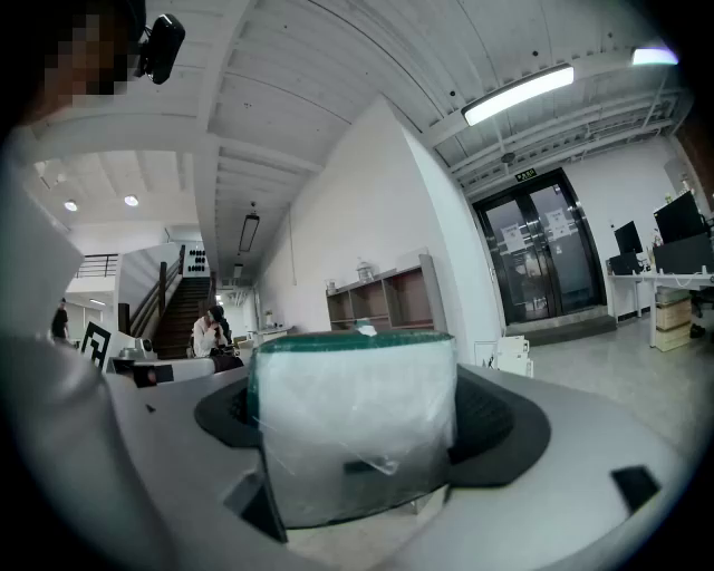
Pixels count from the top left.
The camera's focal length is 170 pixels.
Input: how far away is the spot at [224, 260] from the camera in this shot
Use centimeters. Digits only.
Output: 354.5
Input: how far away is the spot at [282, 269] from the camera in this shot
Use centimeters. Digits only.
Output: 257.3
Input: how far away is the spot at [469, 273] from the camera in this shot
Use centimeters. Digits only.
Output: 98.1
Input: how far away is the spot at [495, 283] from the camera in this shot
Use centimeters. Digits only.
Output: 253.9
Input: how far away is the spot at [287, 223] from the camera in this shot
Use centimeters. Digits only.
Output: 245.5
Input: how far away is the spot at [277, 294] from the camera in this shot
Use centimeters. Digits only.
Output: 282.2
